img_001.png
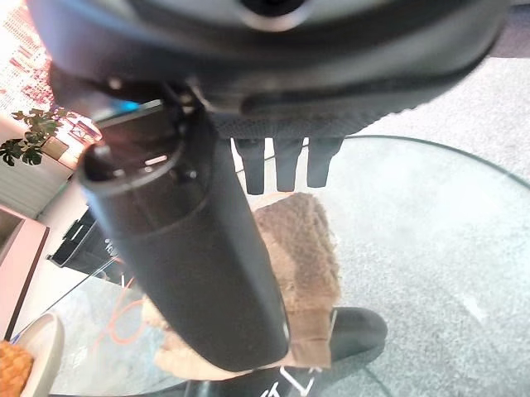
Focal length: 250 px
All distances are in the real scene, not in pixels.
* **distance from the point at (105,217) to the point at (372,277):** 0.55 metres
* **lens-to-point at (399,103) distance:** 0.06 metres
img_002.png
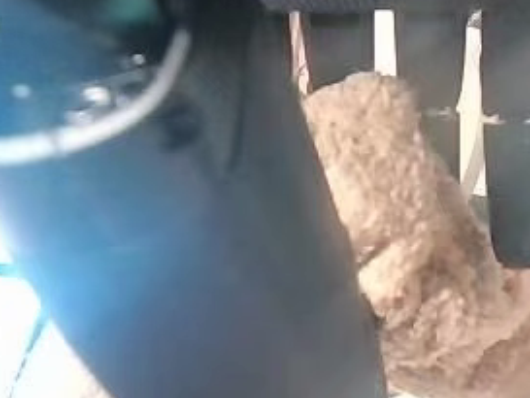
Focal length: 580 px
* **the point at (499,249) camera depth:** 0.10 metres
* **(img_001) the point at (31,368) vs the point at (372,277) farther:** the point at (372,277)
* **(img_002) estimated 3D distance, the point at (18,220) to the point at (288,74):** 0.03 metres
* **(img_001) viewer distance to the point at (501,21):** 0.05 metres
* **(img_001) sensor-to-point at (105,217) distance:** 0.05 metres
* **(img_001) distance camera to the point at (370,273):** 0.52 metres
